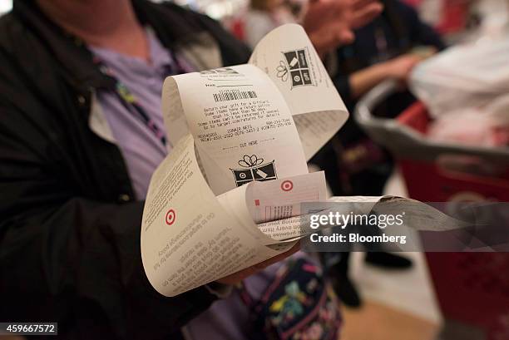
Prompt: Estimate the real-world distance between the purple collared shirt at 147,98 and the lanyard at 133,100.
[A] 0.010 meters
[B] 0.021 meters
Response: [B]

